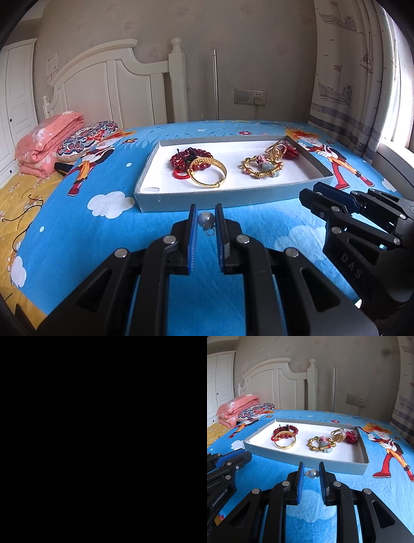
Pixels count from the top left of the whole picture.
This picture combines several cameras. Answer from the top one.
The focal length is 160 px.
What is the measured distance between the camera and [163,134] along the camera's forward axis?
0.447 meters

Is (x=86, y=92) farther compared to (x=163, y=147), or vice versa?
(x=86, y=92)

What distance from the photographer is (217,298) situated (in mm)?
106

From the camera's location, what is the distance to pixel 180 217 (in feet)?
0.627

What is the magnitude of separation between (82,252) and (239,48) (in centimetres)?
97.9

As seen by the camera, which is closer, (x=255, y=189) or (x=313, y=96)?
(x=255, y=189)

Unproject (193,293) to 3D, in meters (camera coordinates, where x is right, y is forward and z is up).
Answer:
(-0.011, 0.111, -0.110)

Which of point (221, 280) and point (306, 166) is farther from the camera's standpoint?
point (306, 166)

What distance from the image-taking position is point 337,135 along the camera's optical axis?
47.6 cm

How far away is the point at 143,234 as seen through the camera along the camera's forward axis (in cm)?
16.7

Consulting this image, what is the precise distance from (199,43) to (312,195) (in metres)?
0.908

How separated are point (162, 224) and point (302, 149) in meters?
0.289

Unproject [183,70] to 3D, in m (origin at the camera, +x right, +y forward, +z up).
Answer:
(-0.122, 0.722, 0.527)

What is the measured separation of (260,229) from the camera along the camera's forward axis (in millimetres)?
170

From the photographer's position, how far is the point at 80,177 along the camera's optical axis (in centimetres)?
27.3

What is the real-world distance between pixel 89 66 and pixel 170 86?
2.210 ft

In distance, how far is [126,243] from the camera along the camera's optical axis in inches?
6.09
